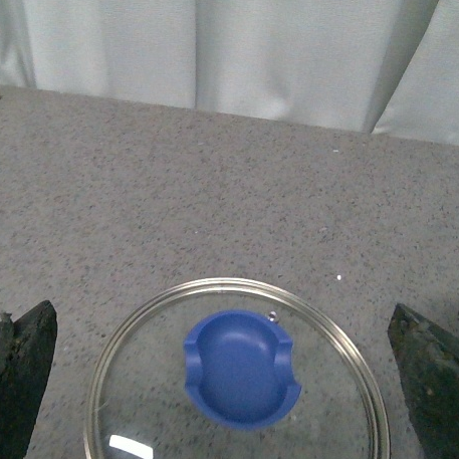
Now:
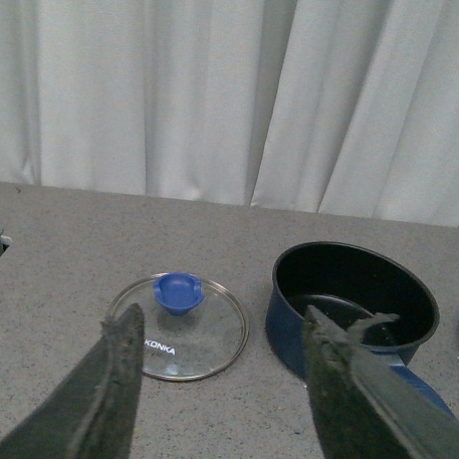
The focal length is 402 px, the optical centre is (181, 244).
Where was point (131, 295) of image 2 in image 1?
[147, 324]
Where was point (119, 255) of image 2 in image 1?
[136, 227]
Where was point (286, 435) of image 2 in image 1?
out of view
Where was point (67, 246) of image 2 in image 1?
[52, 204]
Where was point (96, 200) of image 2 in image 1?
[114, 116]
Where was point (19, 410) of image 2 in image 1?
out of view
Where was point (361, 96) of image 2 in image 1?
out of view
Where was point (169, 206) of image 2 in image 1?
[232, 130]
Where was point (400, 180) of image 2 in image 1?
out of view
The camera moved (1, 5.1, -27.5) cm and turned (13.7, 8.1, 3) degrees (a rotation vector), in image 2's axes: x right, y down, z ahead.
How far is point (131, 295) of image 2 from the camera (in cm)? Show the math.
In image 1: (147, 324)
Lens distortion: small
Without the rotation = (147, 324) rotated by (-13.7, -8.1, -3) degrees = (91, 438)
Parallax in y = 438 - 295 = 143 px
Pixels from centre = 438 - 244 = 194 px
Depth = (focal length * move down - pixels from centre * move ahead) / parallax = (402 * 5.1 - 194 * (-27.5)) / 143 = (2050.2 - (-5335)) / 143 = 7385.2 / 143 = 51.6 cm
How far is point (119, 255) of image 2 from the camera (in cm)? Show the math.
In image 1: (136, 227)
Lens distortion: small
Without the rotation = (136, 227) rotated by (-13.7, -8.1, -3) degrees = (77, 329)
Parallax in y = 329 - 255 = 74 px
Pixels from centre = 329 - 244 = 85 px
Depth = (focal length * move down - pixels from centre * move ahead) / parallax = (402 * 5.1 - 85 * (-27.5)) / 74 = (2050.2 - (-2337.5)) / 74 = 4387.7 / 74 = 59.3 cm
